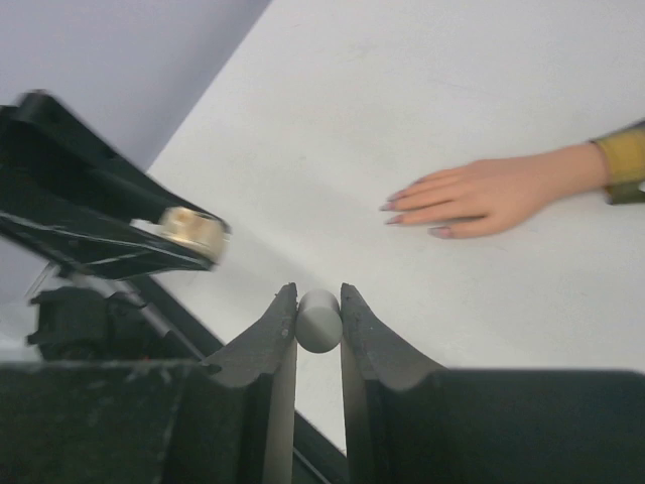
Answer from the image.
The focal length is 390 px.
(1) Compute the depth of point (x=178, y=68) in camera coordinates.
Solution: Roughly 71.3 centimeters.
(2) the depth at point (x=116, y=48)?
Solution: Roughly 63.5 centimeters.
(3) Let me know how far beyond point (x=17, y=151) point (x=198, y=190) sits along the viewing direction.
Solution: Roughly 43.0 centimeters.
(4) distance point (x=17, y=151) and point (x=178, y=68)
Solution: Roughly 59.1 centimeters.
